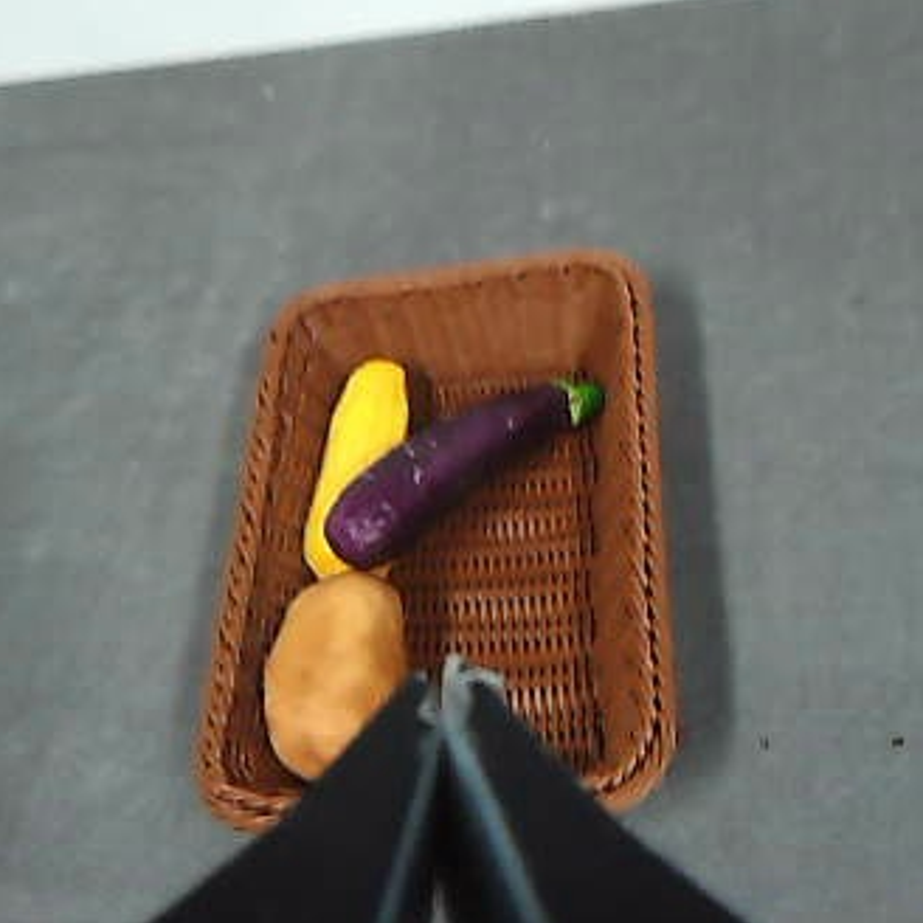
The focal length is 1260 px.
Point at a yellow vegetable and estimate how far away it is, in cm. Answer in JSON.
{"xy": [355, 457], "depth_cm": 56.9}
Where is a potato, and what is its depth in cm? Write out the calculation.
Position in the image: (336, 673)
Edges: (267, 733), (393, 589)
Size in pixels = √((393 - 267)² + (733 - 589)²) = 191 px
Physical size ≈ 7.8 cm
Depth = focal length × physical size / size in pixels = 1260 × 7.8 / 191 = 51.5 cm
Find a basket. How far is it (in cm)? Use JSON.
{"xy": [634, 516], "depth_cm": 52.9}
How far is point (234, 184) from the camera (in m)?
0.804
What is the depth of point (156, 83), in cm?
88.3
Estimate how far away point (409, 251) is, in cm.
73.6
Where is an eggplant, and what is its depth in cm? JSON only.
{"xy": [454, 471], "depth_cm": 55.3}
